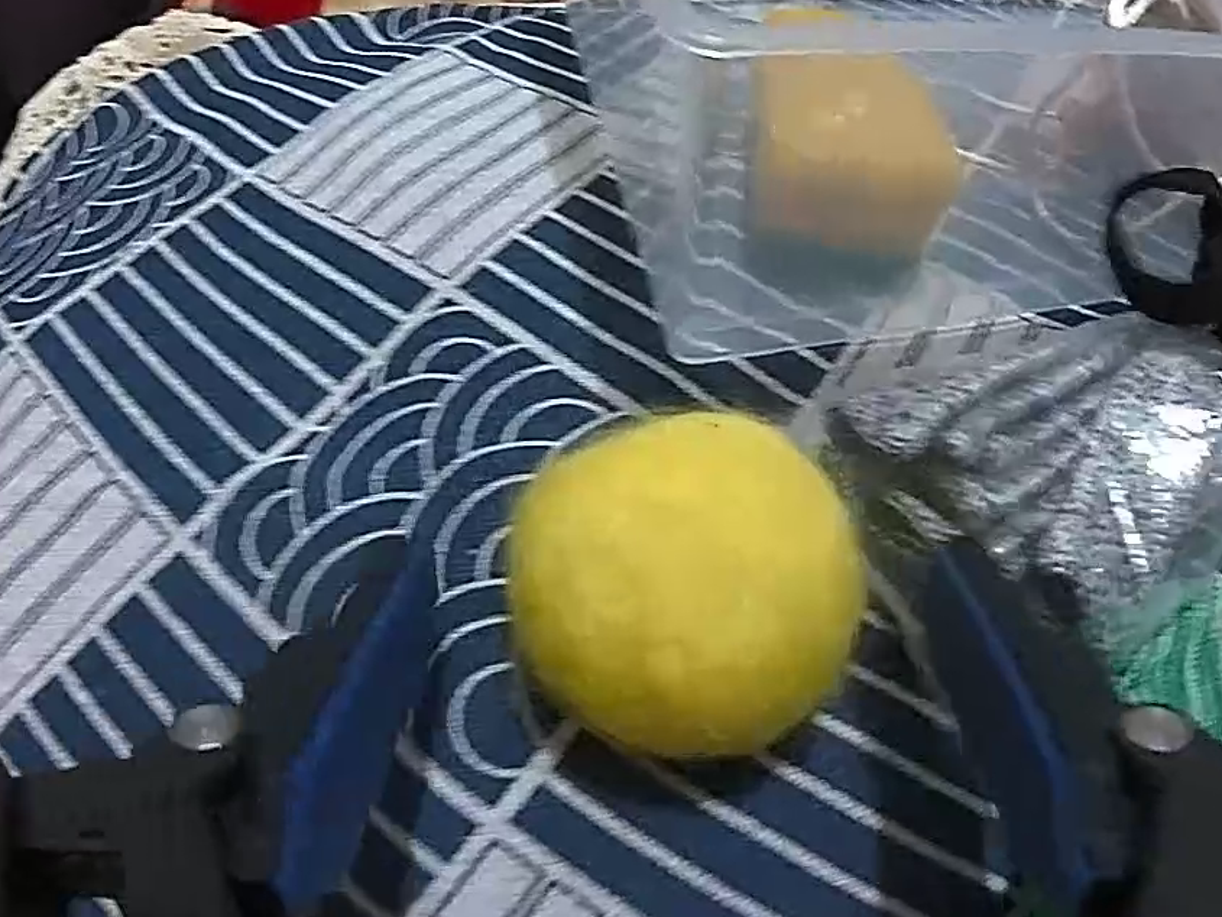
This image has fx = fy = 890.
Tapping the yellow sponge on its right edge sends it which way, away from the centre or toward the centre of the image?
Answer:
toward the centre
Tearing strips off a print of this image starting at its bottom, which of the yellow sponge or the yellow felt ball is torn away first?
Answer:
the yellow felt ball
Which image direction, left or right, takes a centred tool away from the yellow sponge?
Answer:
left
